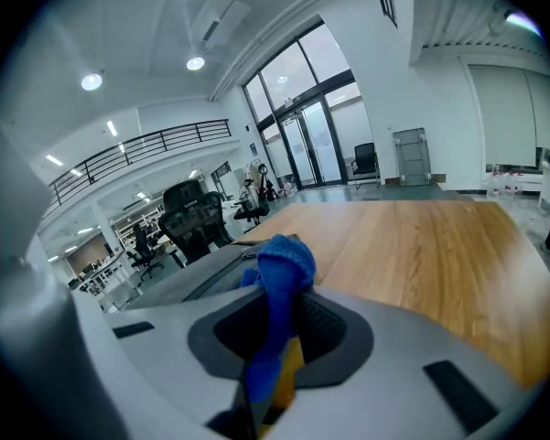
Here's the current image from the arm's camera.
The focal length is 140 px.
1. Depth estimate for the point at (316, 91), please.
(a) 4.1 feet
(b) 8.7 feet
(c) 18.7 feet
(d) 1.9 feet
(b) 8.7 feet
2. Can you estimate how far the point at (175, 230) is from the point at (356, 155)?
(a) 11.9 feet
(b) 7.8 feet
(a) 11.9 feet
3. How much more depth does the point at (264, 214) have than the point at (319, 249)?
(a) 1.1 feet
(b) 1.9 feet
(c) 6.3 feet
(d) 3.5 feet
(c) 6.3 feet
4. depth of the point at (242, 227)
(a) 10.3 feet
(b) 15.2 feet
(a) 10.3 feet
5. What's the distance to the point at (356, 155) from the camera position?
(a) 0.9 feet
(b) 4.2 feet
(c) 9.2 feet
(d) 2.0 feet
(c) 9.2 feet
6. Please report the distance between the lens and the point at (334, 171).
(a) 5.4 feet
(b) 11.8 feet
(b) 11.8 feet
